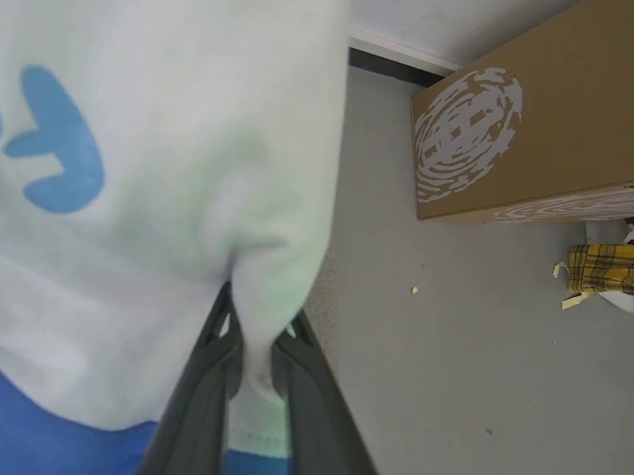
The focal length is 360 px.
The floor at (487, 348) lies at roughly 77.7 centimeters from the camera.
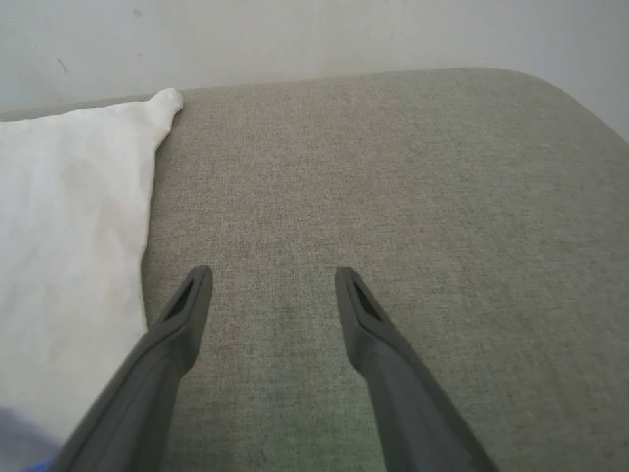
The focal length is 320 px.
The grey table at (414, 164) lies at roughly 21.4 centimeters from the camera.
